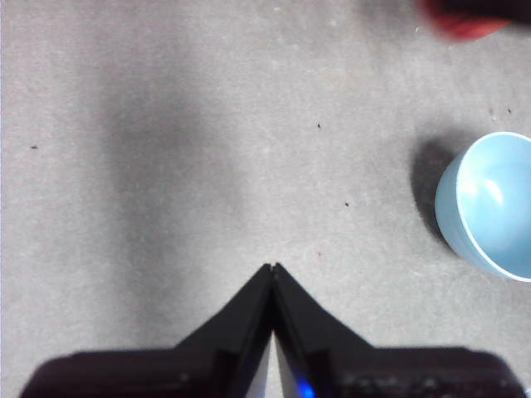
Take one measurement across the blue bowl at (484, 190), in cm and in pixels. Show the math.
Real size ~ 10.7 cm
Opposite edges: (483, 137), (483, 269)
Apparent size = 269 - 137 = 132 px
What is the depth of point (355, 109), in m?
0.339
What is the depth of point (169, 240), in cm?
27.2
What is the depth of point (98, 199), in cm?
26.6
